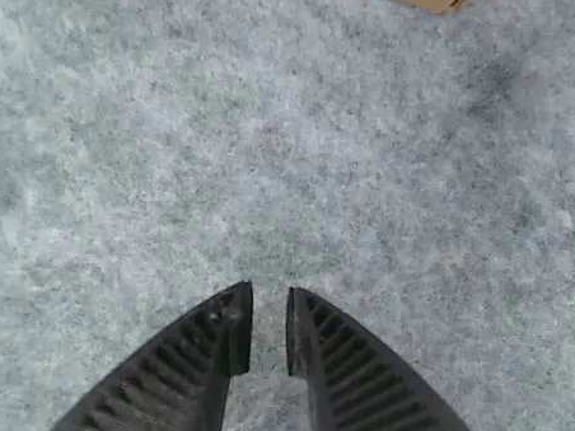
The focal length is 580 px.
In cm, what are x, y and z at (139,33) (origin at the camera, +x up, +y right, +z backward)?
(4.8, -3.9, -15.3)

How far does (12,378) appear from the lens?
14.1 cm

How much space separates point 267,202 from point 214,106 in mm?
30

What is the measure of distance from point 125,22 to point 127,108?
0.023 metres

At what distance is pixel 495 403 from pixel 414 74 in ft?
0.312

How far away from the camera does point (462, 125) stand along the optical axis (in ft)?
0.542

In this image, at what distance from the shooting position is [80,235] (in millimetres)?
147

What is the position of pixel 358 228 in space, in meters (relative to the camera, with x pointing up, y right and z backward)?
(-0.004, 0.019, -0.159)

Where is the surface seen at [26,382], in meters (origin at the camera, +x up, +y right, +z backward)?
(-0.040, -0.063, -0.141)

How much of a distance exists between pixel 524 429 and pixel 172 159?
12.2 cm

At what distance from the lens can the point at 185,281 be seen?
150 millimetres

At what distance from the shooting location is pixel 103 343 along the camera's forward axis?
0.145 meters

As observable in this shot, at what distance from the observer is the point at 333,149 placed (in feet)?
0.522

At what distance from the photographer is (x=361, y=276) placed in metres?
0.158

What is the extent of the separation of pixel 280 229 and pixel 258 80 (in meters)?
0.041

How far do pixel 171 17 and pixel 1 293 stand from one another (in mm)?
82

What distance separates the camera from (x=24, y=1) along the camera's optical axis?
149mm

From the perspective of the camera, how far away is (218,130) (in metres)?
0.154
